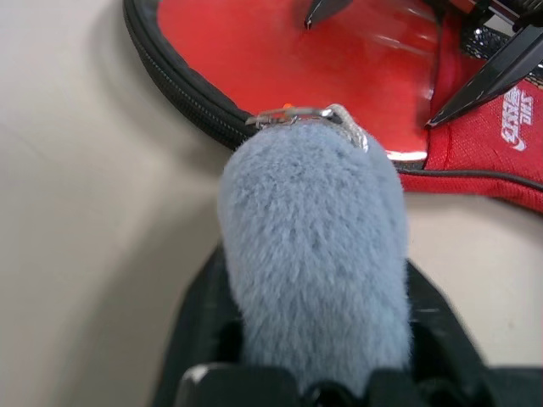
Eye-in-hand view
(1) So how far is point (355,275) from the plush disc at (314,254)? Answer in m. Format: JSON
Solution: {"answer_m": 0.008}
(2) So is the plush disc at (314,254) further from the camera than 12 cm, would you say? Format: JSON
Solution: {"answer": false}
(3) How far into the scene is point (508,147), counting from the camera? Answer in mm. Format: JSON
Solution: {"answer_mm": 147}
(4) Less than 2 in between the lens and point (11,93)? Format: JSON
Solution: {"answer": false}
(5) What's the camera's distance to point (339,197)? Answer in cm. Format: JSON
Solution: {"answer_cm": 6.3}
